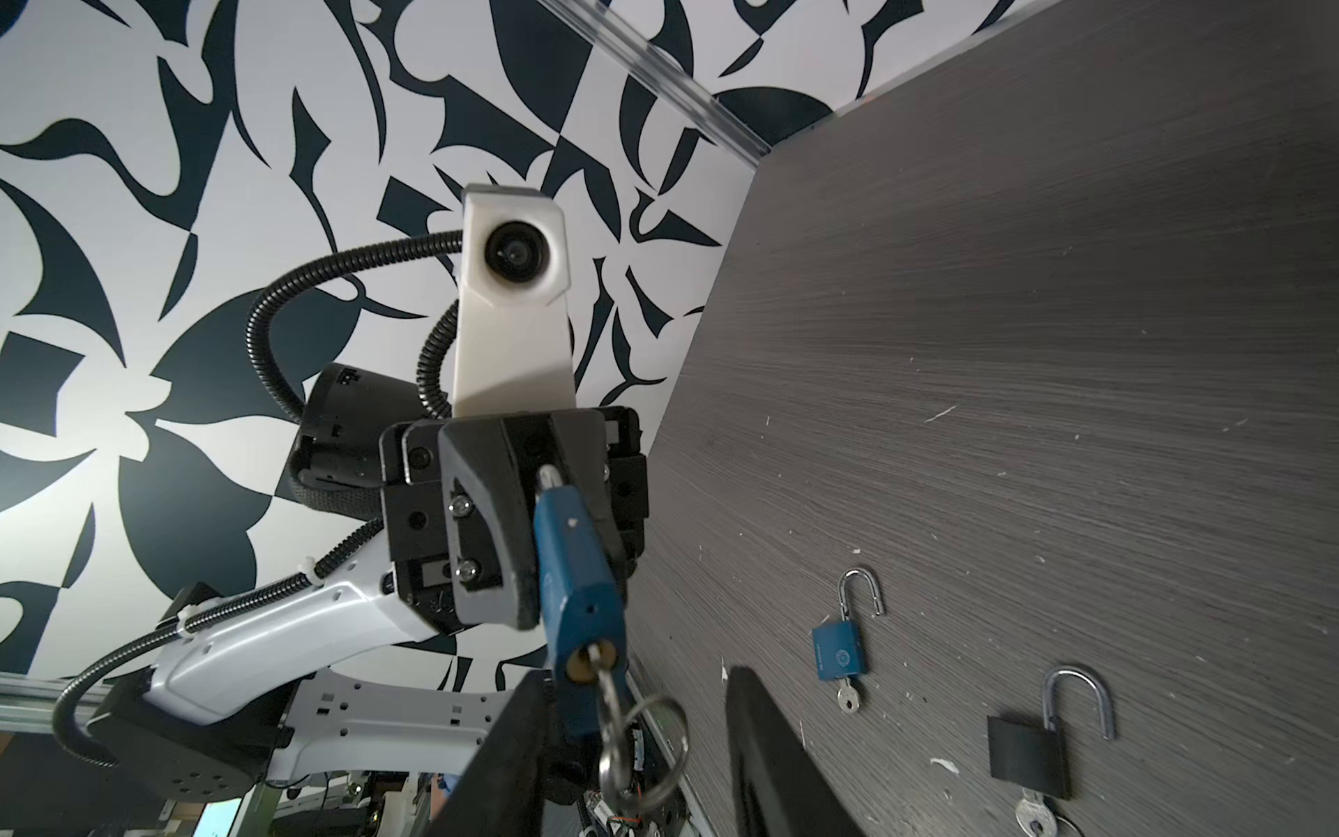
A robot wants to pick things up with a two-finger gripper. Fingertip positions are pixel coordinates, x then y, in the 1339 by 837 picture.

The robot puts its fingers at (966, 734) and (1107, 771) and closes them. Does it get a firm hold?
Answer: Yes

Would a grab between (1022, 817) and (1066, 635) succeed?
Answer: Yes

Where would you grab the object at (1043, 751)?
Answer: [[973, 705], [1105, 769]]

